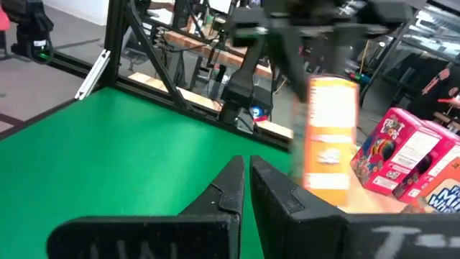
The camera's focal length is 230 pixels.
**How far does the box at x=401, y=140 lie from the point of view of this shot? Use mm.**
In camera coordinates, the box at x=401, y=140 has a depth of 336 mm.

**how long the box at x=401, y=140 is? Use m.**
The actual length of the box at x=401, y=140 is close to 0.126 m.

